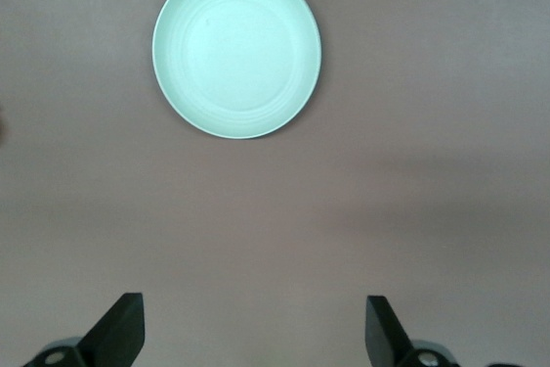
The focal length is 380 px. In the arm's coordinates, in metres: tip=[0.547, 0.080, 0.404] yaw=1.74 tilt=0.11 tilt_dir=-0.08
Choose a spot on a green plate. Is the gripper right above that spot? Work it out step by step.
Green plate: pixel (237, 51)
Going straight down, the gripper lands at: (281, 145)
Error right in the picture: about -0.058 m
Error up in the picture: about 0.135 m
Picture right, in the arm's axes = (cos(yaw), sin(yaw)) = (cos(1.74), sin(1.74)) = (-0.168, 0.986)
Picture up, in the arm's axes = (-sin(yaw), cos(yaw)) = (-0.986, -0.168)
Move = error right * picture right + error up * picture up = -0.058 * (-0.168, 0.986) + 0.135 * (-0.986, -0.168) = (-0.123, -0.080) m
Goal = tip + move = (0.547, 0.080) + (-0.123, -0.080) = (0.424, 0.000) m
Length of the move = sqrt((-0.123)^2 + (-0.080)^2) = 0.147 m
Lined up (within 0.02 m)? 0.147 >= 0.02, so no
